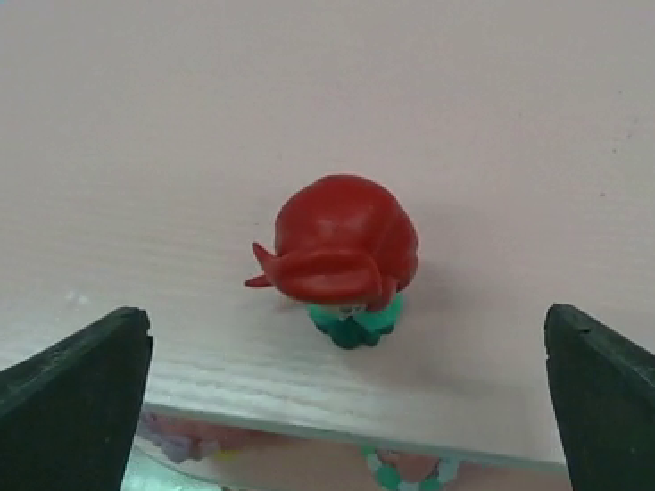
Q1. how much distance between gripper fingers and the strawberry-topped figurine
Use centimeters.
A1. 1.3 centimeters

